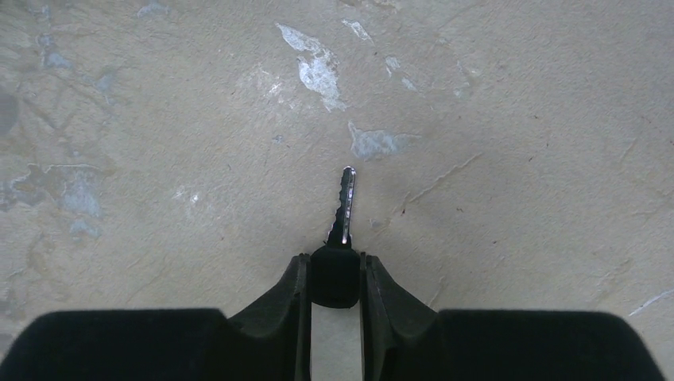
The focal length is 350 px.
**depth of the point at [535, 245]
1. 6 in 2. 4 in**
1

**Using depth, how far is the point at [444, 165] from the point at [189, 281]?
1. 5 in 2. 3 in**
1

**Identify whichever of the point at [406, 322] and the point at [189, 281] lies farther from the camera.
1. the point at [406, 322] 2. the point at [189, 281]**
2

**Report the point-to-point distance between the point at [535, 245] and the point at [406, 322].
1. 3 in 2. 5 in 3. 2 in**
2

**The point at [110, 30] and the point at [300, 348]: distance?
1. 6 in 2. 9 in 3. 14 in**
1

**Estimate the camera's range to the point at [110, 30].
1. 22 in 2. 42 in 3. 6 in 4. 11 in**
3

**Along the viewing direction, how far away is the point at [368, 121]?
1. 2 in 2. 3 in 3. 10 in 4. 6 in**
4

